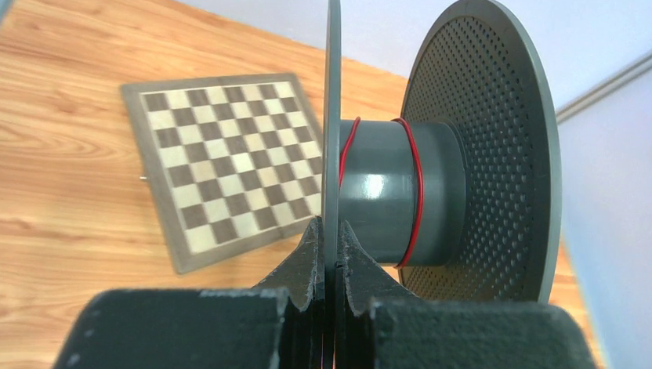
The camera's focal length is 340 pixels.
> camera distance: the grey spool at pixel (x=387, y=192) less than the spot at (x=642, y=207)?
yes
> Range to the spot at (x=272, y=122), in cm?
approx. 56.3 cm
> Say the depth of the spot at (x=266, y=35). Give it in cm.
approx. 67.8 cm
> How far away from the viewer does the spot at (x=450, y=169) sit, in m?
approx. 0.149 m
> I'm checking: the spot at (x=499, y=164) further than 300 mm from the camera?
no
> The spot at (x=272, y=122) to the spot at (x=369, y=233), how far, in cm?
approx. 44.5 cm
